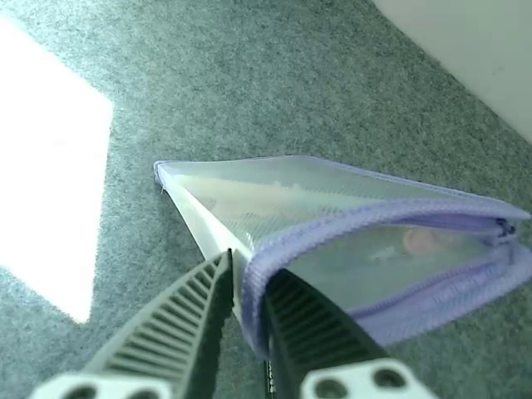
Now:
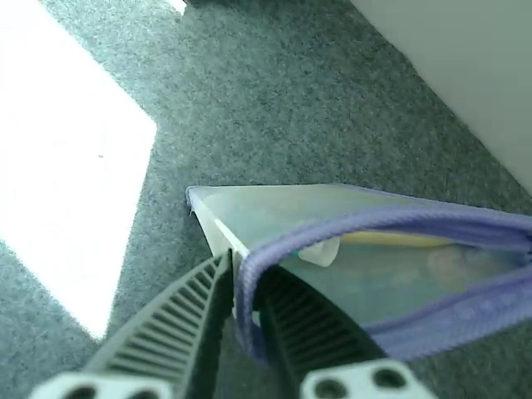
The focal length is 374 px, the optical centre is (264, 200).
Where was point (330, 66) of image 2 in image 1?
[288, 16]
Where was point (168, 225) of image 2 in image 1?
[137, 203]
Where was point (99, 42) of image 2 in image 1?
[37, 22]
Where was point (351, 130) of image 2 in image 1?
[316, 82]
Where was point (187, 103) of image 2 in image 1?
[140, 75]
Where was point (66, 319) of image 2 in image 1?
[47, 308]
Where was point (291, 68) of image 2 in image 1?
[246, 24]
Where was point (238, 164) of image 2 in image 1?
[202, 131]
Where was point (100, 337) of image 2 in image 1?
[83, 322]
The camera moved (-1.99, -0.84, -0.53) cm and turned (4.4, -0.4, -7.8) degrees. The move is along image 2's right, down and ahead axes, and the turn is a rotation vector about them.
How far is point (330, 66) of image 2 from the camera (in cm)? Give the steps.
Same point in image 1: (288, 16)
Lens distortion: small
With the camera's turn undone = (288, 16) rotated by (-4.4, 0.4, 7.8) degrees = (312, 55)
Disparity in x = 312 - 330 = -18 px
Pixels from centre = 312 - 264 = 48 px
Depth = (focal length · move right - pixels from centre · move ahead) / disparity = (374 · (-1.99) - 48 · (-0.53)) / (-18) = (-744.26 - (-25.44)) / (-18) = -718.82 / (-18) = 39.9 cm
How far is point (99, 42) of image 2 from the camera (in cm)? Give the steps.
Same point in image 1: (37, 22)
Lens distortion: small
With the camera's turn undone = (37, 22) rotated by (-4.4, 0.4, 7.8) degrees = (72, 29)
Disparity in x = 72 - 99 = -27 px
Pixels from centre = 72 - 264 = -192 px
Depth = (focal length · move right - pixels from centre · move ahead) / disparity = (374 · (-1.99) - (-192) · (-0.53)) / (-27) = (-744.26 - 101.76) / (-27) = -846.02 / (-27) = 31.3 cm
